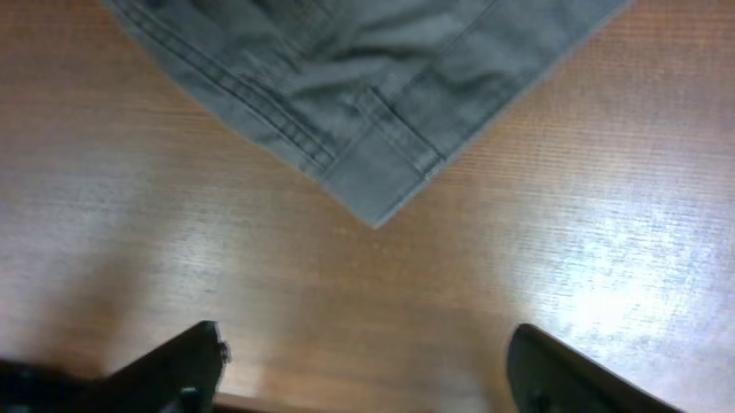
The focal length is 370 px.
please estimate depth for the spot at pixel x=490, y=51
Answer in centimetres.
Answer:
About 17 cm.
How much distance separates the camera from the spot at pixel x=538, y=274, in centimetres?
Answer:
Depth: 21 cm.
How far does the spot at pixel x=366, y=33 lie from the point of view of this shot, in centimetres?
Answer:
It's roughly 18 cm from the lens.
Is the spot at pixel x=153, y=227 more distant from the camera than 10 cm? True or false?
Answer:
true
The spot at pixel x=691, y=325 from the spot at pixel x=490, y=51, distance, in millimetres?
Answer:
Around 188 mm.
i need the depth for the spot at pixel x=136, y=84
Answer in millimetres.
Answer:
I'd estimate 209 mm.
